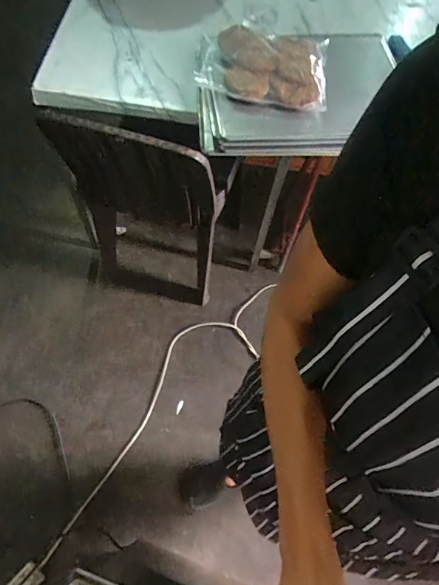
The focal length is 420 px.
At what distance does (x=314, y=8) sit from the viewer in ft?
4.139

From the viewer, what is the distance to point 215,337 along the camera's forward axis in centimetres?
141.0

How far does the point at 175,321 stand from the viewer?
143.0 cm

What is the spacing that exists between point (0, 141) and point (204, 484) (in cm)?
117.9

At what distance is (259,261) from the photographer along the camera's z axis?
5.003 ft

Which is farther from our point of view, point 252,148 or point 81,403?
point 81,403

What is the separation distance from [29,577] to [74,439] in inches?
13.51

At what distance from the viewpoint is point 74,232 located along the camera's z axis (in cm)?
156.4

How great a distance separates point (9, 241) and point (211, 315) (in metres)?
0.801

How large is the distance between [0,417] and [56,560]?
43.1 centimetres

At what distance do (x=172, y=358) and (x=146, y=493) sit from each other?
40.0 centimetres

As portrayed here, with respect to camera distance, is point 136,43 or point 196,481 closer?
point 136,43

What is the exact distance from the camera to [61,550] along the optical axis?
1102mm

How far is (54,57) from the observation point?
96.8cm

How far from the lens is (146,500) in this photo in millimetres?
1162

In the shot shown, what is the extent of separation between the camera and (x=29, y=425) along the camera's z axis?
1.245m

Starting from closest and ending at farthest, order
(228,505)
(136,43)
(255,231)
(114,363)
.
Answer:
(136,43), (228,505), (114,363), (255,231)

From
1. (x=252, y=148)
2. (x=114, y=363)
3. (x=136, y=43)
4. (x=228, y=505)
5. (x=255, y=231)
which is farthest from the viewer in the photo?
(x=255, y=231)

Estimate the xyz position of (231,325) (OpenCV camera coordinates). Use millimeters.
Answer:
(42, 114, 1443)

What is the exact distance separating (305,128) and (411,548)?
2.604 feet

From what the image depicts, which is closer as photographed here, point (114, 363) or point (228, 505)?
point (228, 505)

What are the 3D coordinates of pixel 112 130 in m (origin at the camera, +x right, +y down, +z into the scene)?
(-0.186, -0.283, 0.726)

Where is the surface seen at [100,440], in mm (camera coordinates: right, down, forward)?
(-354, 442, 1243)
